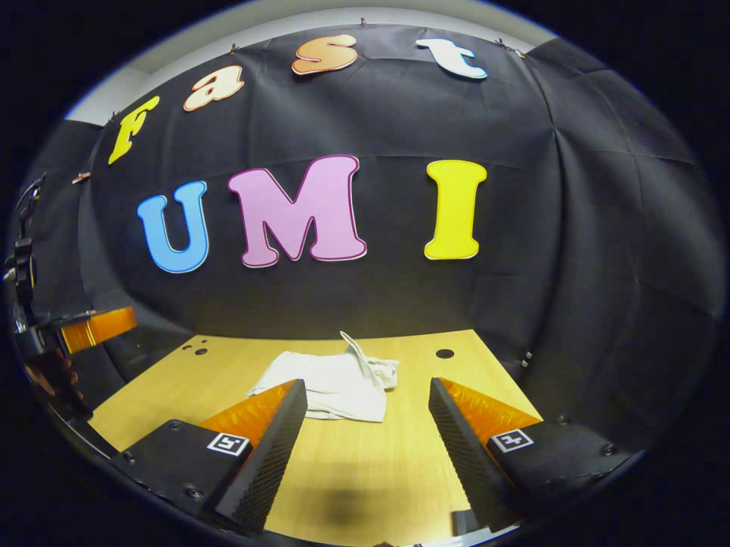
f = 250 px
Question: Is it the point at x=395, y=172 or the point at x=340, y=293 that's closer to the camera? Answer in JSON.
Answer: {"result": "point at x=395, y=172"}

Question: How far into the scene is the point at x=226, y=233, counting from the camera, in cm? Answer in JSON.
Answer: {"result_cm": 59.3}

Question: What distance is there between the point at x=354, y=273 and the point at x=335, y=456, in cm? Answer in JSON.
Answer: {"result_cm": 51.4}

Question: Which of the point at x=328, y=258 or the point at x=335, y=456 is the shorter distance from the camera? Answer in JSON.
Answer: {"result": "point at x=335, y=456"}

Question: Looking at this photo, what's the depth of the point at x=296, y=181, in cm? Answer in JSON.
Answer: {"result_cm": 54.9}

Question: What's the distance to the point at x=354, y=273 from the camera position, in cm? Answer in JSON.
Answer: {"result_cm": 66.5}

